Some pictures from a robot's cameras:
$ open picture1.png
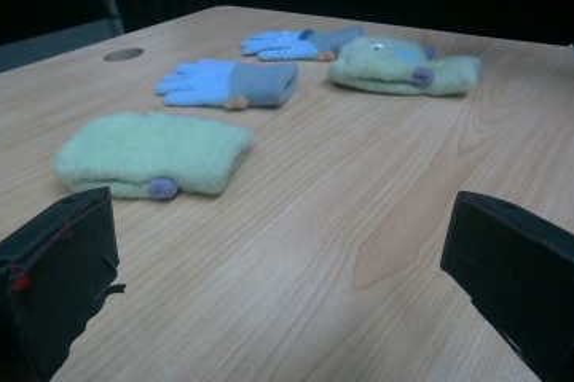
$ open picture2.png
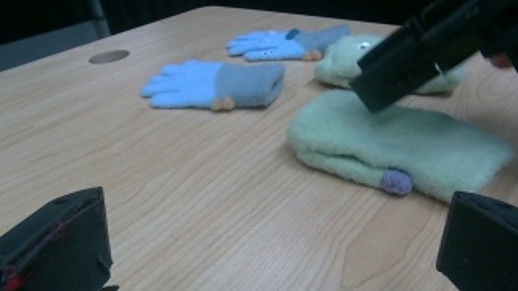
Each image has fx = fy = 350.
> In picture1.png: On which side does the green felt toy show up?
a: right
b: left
b: left
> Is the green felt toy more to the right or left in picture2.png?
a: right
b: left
a: right
